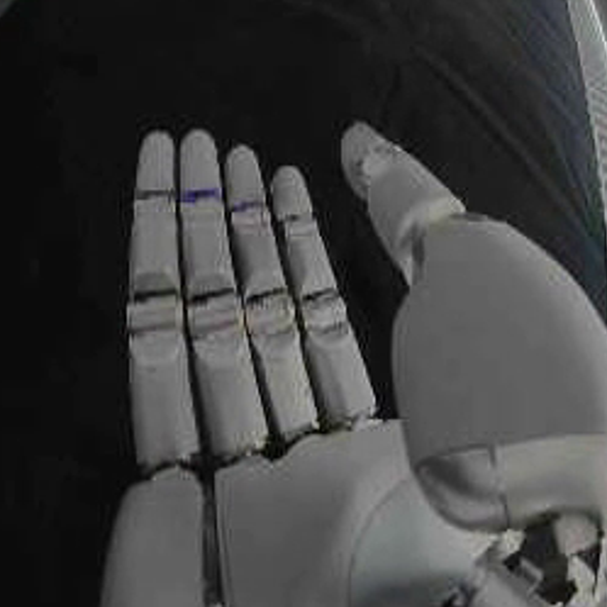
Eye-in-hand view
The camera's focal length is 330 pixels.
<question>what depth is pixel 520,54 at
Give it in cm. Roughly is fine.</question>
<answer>118 centimeters</answer>
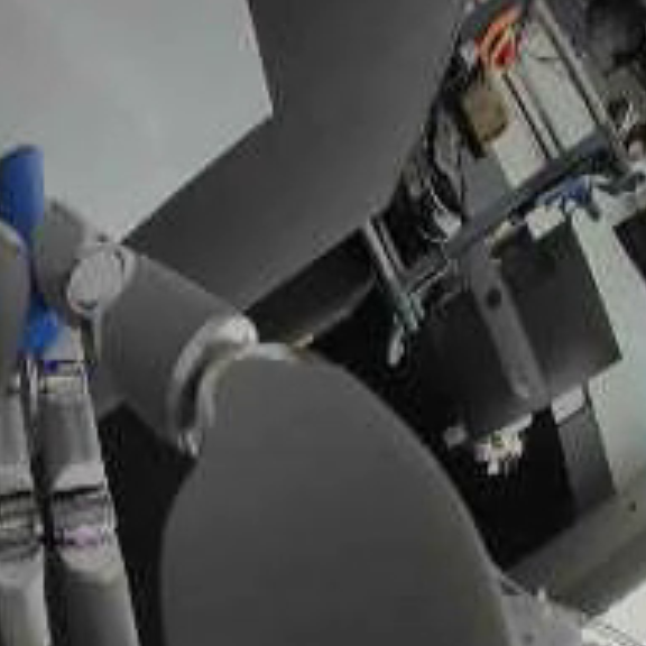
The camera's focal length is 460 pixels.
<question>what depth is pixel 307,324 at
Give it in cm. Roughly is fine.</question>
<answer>141 centimeters</answer>
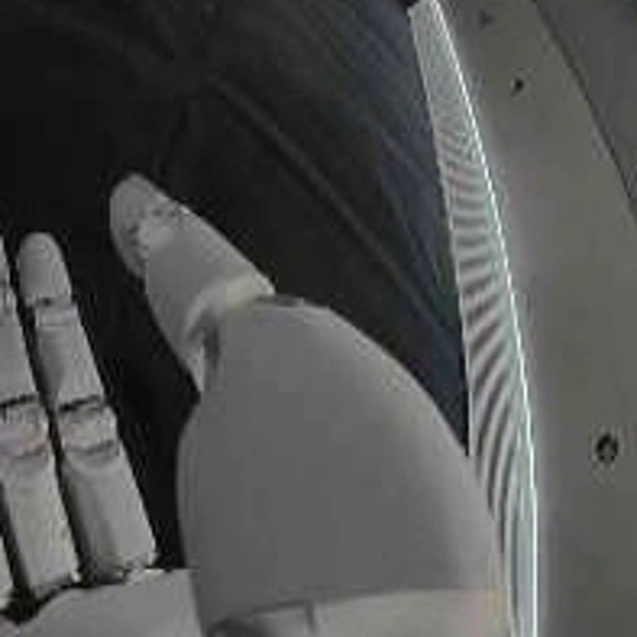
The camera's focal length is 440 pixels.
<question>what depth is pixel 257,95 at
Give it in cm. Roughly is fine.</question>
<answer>117 centimeters</answer>
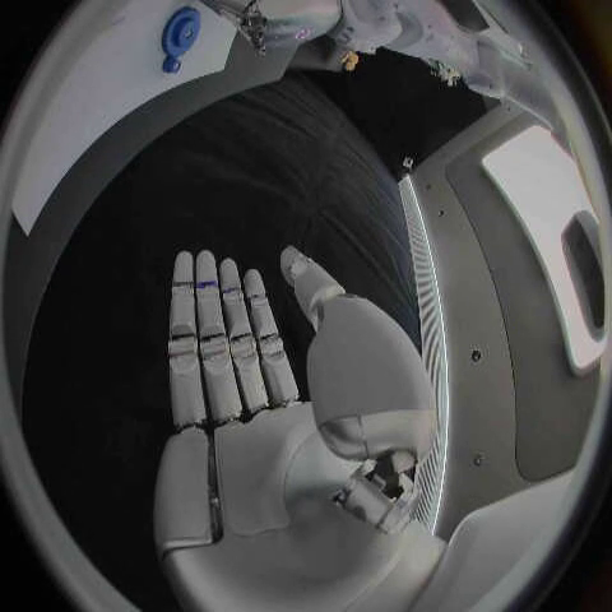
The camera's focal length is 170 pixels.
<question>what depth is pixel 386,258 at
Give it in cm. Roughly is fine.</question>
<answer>146 centimeters</answer>
